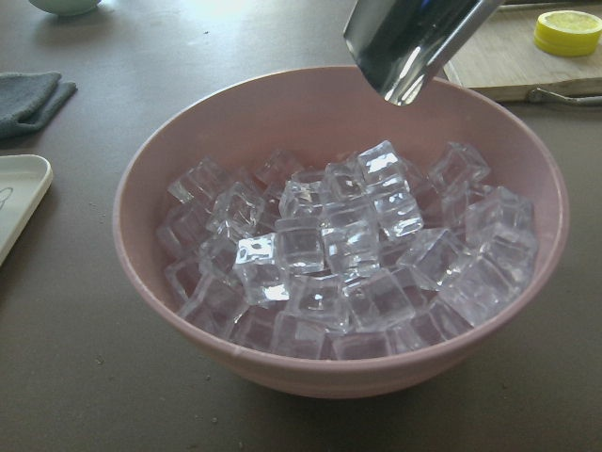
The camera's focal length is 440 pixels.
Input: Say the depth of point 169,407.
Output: 229 millimetres.
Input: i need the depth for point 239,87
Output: Estimated at 262 millimetres.
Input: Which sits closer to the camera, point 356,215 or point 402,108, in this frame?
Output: It looks like point 356,215 is nearer.
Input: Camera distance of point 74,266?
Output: The depth is 303 millimetres.
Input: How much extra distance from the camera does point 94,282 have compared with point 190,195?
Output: By about 54 millimetres.
